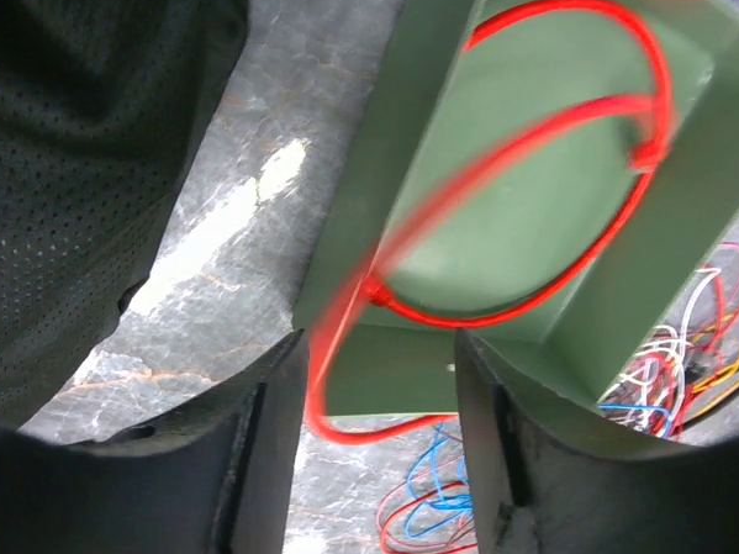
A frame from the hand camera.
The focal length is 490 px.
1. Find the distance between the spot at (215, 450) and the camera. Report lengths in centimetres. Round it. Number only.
7
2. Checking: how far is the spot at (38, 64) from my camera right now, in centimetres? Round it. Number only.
8
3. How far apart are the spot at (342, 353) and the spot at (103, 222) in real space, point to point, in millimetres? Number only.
153
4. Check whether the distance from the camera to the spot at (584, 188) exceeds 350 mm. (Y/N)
N
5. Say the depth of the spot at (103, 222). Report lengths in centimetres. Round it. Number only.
10
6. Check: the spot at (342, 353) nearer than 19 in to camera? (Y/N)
Y
